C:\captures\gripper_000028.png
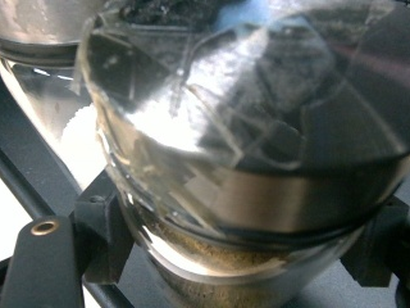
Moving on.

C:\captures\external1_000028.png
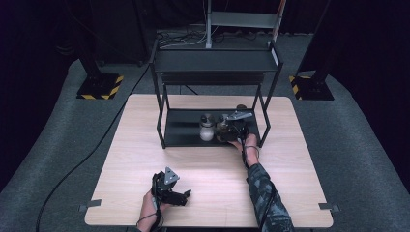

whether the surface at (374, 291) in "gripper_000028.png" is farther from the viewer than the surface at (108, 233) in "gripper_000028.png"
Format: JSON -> {"result": true}
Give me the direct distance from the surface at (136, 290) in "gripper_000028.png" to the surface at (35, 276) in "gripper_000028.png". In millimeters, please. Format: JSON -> {"result_mm": 122}
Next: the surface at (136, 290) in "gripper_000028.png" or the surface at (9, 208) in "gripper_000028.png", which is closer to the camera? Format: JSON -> {"result": "surface at (136, 290) in \"gripper_000028.png\""}
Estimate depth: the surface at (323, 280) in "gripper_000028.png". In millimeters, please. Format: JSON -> {"result_mm": 164}
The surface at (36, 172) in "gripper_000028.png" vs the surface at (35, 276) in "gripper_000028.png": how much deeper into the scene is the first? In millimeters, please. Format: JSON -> {"result_mm": 150}
